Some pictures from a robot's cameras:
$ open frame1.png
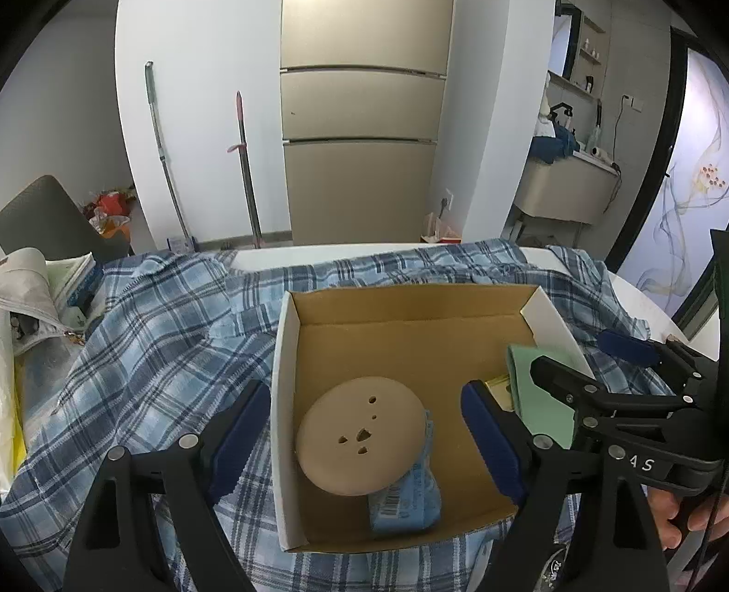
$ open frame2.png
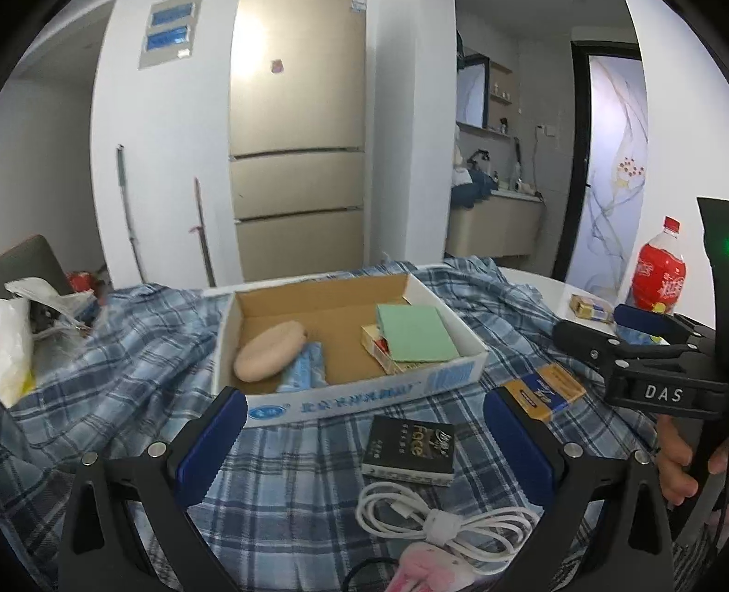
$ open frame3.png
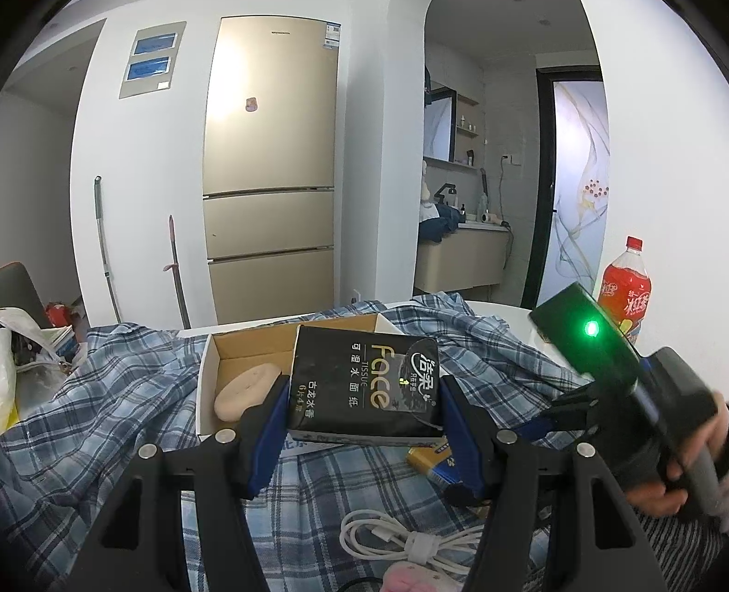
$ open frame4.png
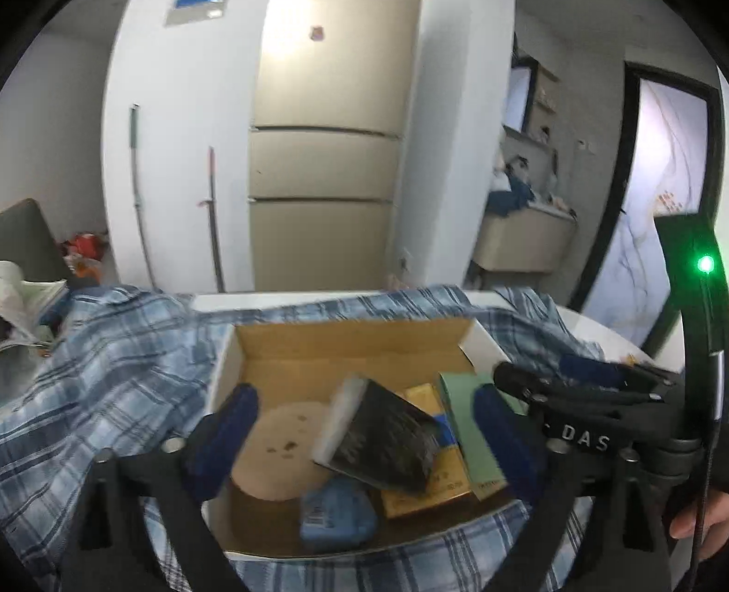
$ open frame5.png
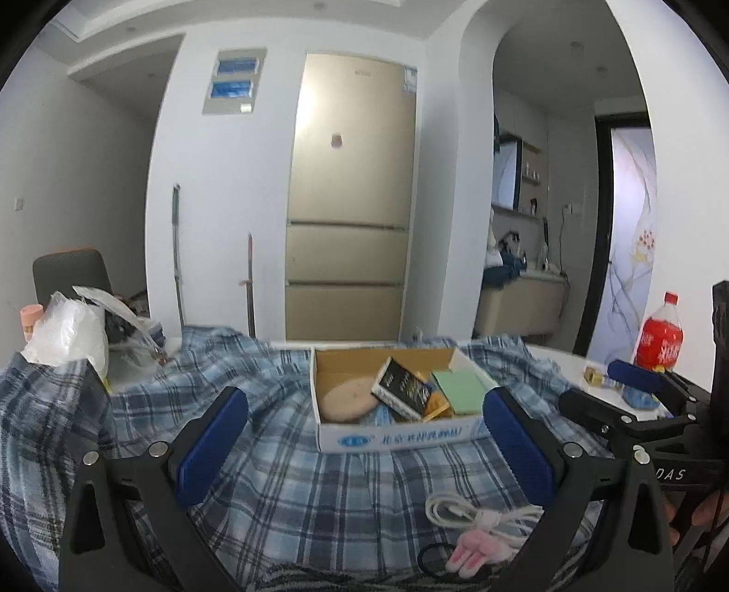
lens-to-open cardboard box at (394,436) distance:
10.2 inches
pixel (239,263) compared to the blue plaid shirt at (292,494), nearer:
the blue plaid shirt at (292,494)
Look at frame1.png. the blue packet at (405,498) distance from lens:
4.8 inches
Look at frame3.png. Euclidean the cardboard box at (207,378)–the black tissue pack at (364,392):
8.9 inches
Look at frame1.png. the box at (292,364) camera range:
7.8 inches
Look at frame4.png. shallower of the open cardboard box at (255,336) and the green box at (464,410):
the green box
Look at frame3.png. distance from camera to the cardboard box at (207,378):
10.0 inches
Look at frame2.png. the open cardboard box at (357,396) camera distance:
8.3 inches
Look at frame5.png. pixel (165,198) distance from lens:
51.6 inches
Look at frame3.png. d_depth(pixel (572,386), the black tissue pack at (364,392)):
5.7 inches
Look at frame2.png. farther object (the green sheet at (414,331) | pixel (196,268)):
pixel (196,268)
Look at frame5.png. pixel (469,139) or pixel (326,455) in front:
pixel (326,455)
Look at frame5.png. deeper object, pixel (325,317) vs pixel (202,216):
pixel (202,216)
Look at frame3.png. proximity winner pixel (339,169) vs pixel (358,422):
pixel (358,422)
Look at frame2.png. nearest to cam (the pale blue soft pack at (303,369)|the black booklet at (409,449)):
the black booklet
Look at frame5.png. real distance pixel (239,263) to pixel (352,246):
30.2 inches
